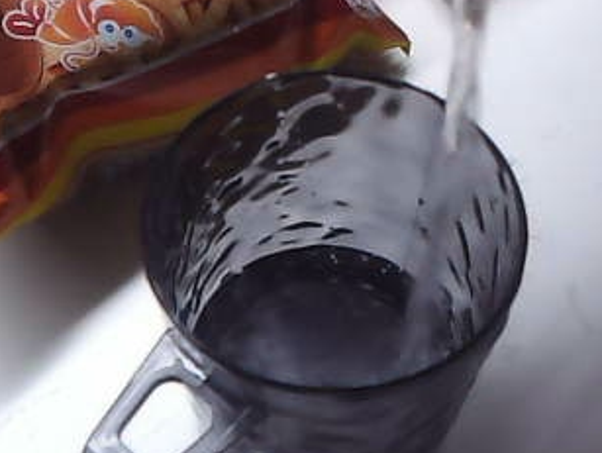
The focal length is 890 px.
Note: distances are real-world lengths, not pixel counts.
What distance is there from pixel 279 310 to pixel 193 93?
0.075 metres

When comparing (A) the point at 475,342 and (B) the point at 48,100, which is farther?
(B) the point at 48,100

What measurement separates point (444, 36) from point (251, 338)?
148mm

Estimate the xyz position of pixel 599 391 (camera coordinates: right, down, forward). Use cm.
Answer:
(8.6, 4.8, 26.0)

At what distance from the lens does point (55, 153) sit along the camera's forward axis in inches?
10.02

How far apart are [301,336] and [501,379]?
0.061 m

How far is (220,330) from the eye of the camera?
24.9 centimetres

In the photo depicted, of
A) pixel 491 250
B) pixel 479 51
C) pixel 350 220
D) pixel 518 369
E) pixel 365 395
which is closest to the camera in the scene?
pixel 365 395

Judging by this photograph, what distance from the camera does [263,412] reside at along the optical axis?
166 millimetres

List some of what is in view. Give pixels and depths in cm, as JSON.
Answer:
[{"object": "snack bag", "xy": [69, 24], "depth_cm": 25.0}]

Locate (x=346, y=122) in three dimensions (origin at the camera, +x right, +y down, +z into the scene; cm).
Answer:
(1.0, -2.3, 20.4)

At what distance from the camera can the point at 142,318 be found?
272mm

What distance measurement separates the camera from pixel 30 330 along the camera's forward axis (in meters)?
0.269

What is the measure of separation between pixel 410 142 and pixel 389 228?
0.036m

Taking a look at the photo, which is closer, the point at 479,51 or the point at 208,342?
the point at 208,342

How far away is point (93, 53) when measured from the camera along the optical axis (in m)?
0.250

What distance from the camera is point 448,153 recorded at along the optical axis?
0.198 m

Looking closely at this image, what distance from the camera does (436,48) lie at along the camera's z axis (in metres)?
0.335
